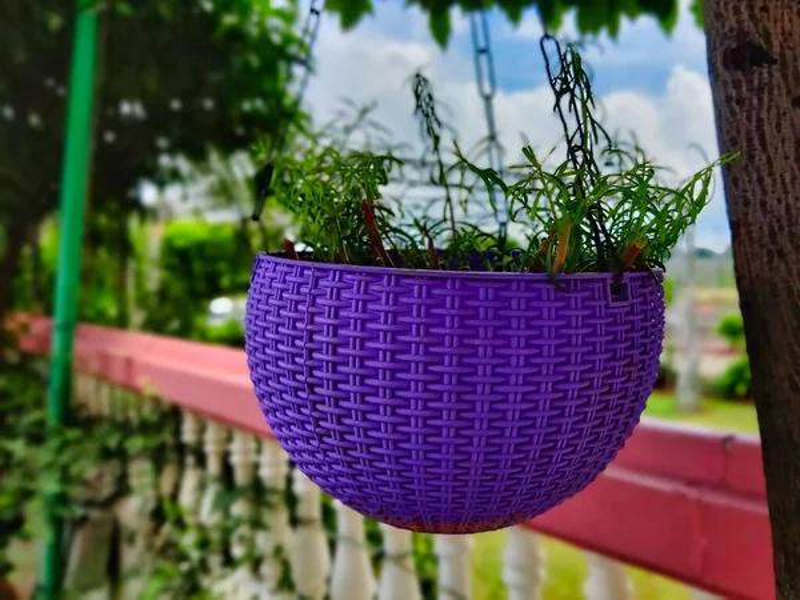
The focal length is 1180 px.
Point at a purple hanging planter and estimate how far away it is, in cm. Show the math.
Location: (451, 383)
Opposite edges: (251, 375), (647, 391)
Size in pixels = sqrt((647 - 251)**2 + (391 - 375)**2) = 396 px
True size ~ 24.1 cm
Depth = focal length * true size / size in pixels = 1180 * 24.1 / 396 = 71.8 cm
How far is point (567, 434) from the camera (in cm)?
72.1
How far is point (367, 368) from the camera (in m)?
0.71
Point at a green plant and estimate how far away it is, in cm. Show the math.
Location: (542, 204)
Opposite edges: (278, 200), (710, 192)
Size in pixels = sqrt((710 - 278)**2 + (200 - 192)**2) = 432 px
True size ~ 28.0 cm
Depth = focal length * true size / size in pixels = 1180 * 28.0 / 432 = 76.5 cm
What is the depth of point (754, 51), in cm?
73.3
